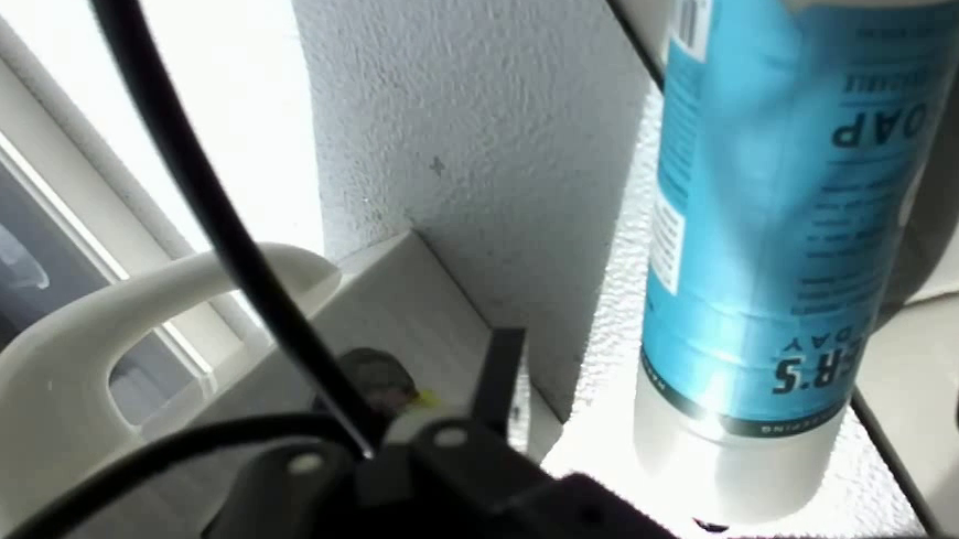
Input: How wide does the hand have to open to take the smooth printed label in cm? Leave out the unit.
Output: 5.5
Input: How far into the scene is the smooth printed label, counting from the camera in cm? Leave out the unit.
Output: 15.3
